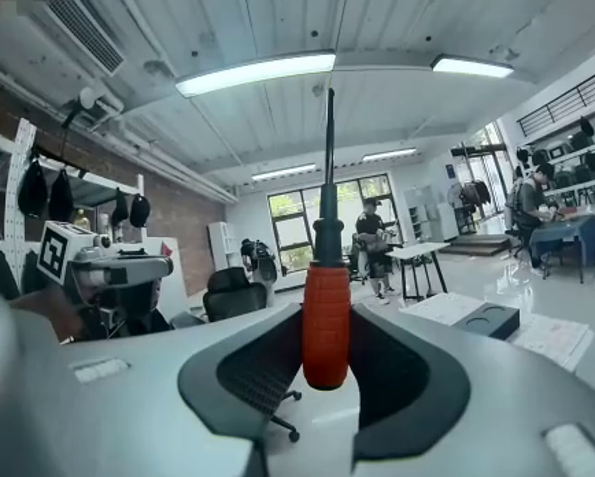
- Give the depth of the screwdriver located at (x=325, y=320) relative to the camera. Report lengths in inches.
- around 3.9 inches
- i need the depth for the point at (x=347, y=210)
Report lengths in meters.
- around 4.565 meters
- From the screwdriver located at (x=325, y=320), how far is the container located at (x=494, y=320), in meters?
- around 0.778 meters
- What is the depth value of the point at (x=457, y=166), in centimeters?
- around 408.4 centimeters
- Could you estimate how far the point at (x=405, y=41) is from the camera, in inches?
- around 49.6 inches
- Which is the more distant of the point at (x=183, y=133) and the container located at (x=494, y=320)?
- the point at (x=183, y=133)
